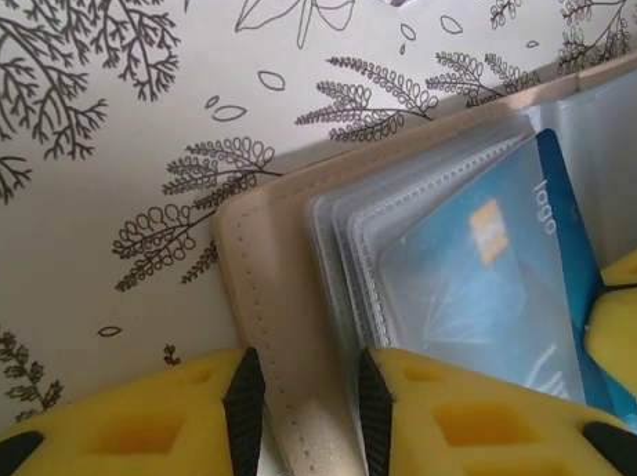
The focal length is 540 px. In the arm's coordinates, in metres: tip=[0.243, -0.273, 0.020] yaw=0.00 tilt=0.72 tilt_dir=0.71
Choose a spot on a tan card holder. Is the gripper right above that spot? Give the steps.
Tan card holder: at (261, 235)
Where the gripper would land: (298, 362)
Offset right in the image ≈ -0.007 m
Offset up in the image ≈ 0.024 m
Image right, in the arm's axes = (cos(yaw), sin(yaw)) = (cos(0.00), sin(0.00)) = (1.000, 0.000)
Image up, in the arm's axes = (-sin(yaw), cos(yaw)) = (0.000, 1.000)
Move = offset right × image right + offset up × image up = -0.007 × (1.000, 0.000) + 0.024 × (0.000, 1.000) = (-0.007, 0.024) m
New position = tip + move = (0.243, -0.273) + (-0.007, 0.024) = (0.236, -0.249) m
Distance to move = √((-0.007)² + 0.024²) = 0.025 m
Lined up (within 0.02 m)? 0.025 ≥ 0.02, so no
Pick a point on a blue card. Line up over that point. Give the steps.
Blue card: at (492, 286)
Where the gripper would land: (298, 362)
Offset right in the image ≈ 0.035 m
Offset up in the image ≈ 0.012 m
Image right, in the arm's axes = (cos(yaw), sin(yaw)) = (cos(0.00), sin(0.00)) = (1.000, 0.000)
Image up, in the arm's axes = (-sin(yaw), cos(yaw)) = (0.000, 1.000)
Move = offset right × image right + offset up × image up = 0.035 × (1.000, 0.000) + 0.012 × (0.000, 1.000) = (0.035, 0.012) m
New position = tip + move = (0.243, -0.273) + (0.035, 0.012) = (0.278, -0.261) m
Distance to move = √(0.035² + 0.012²) = 0.037 m
Lined up before the move (within 0.02 m)? 0.037 ≥ 0.02, so no
